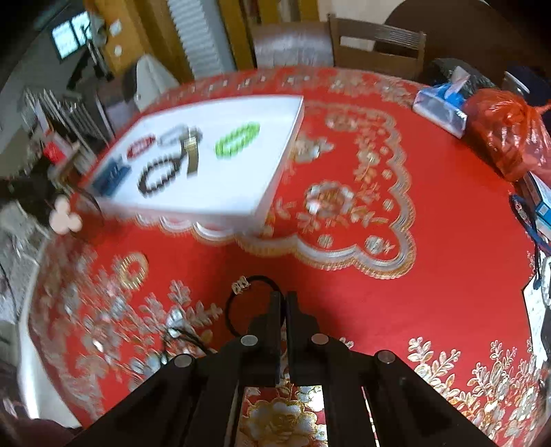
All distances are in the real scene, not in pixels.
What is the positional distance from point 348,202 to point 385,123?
0.580 ft

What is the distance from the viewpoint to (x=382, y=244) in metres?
0.167

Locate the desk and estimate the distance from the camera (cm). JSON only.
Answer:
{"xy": [430, 241], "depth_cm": 16.1}

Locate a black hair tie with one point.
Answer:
(241, 303)

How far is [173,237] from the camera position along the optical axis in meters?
0.201

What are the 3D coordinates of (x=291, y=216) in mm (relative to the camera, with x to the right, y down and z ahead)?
(12, -26, 193)

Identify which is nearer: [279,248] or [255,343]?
[255,343]

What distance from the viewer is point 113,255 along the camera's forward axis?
0.205 metres

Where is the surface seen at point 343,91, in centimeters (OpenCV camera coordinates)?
(12.5, -28.8, 31.1)

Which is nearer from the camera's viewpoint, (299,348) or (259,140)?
(299,348)

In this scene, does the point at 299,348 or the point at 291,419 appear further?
the point at 291,419

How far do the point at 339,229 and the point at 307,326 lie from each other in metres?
0.111

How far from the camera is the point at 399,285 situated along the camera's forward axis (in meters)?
0.149

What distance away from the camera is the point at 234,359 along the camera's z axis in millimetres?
68

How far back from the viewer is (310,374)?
0.221 ft

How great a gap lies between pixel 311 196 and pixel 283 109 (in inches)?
6.51

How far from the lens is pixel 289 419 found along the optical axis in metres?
0.115

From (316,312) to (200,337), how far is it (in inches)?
3.70

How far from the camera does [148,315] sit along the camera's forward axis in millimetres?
165

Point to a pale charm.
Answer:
(63, 216)
